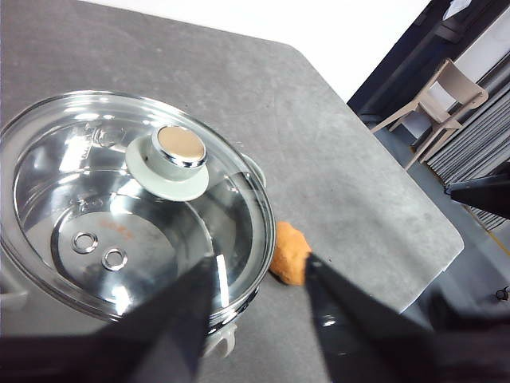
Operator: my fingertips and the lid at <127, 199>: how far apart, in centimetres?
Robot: 31.0 cm
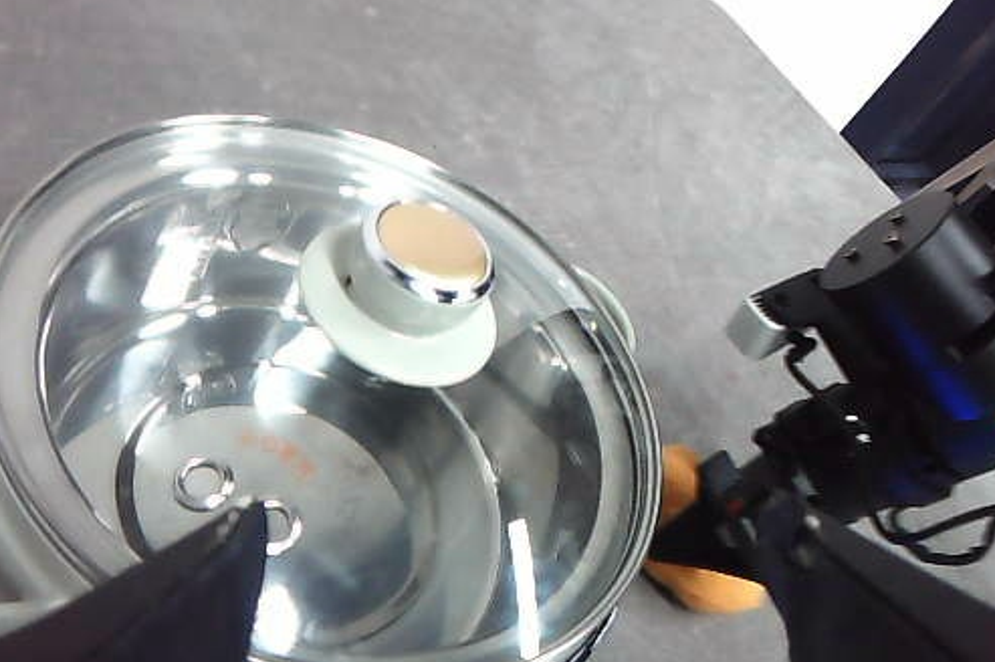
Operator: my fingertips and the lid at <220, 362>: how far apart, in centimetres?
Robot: 29.7 cm
